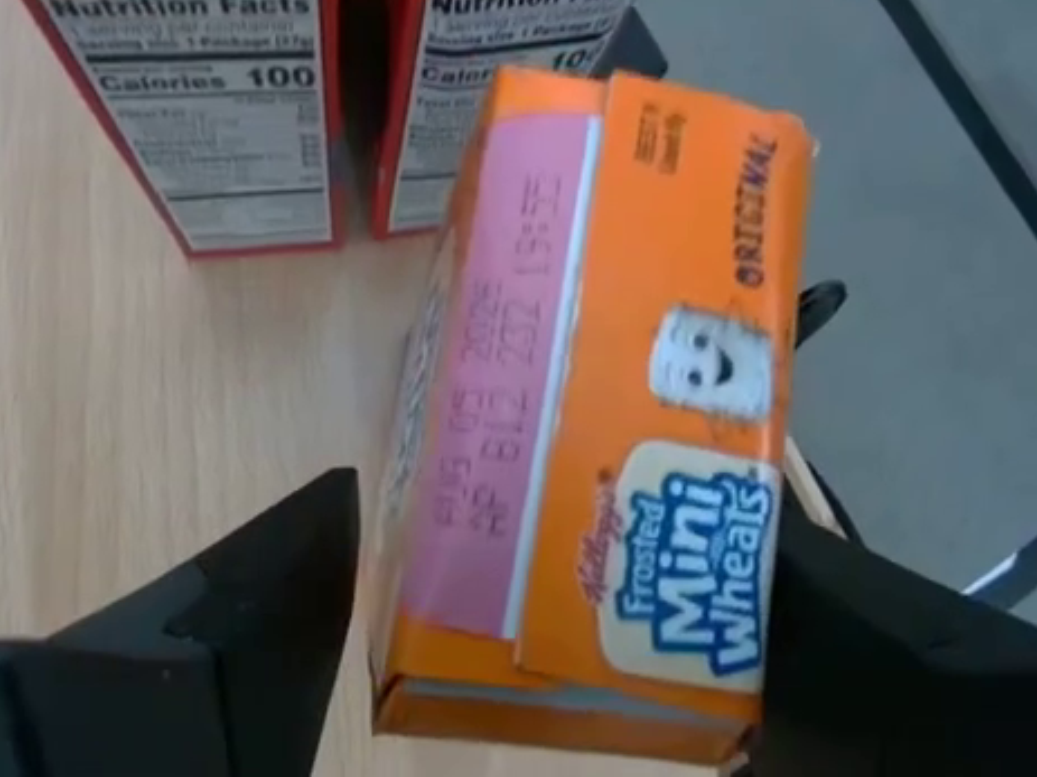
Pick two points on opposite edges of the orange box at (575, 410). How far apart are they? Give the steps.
Actual size ≈ 3.7 cm
Edge pixels: (428, 396), (785, 431)
Size in the image = √((785 − 428)² + (431 − 396)²) = 359 px
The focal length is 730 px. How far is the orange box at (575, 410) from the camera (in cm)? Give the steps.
Distance from the camera = focal length × actual size / size in the image = 730 × 3.7 / 359 = 7.5 cm
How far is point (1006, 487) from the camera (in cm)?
134.9
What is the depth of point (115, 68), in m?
0.110
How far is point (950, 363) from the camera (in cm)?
139.0
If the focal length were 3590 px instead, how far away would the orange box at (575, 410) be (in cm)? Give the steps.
Distance from the camera = focal length × actual size / size in the image = 3590 × 3.7 / 359 = 37.0 cm
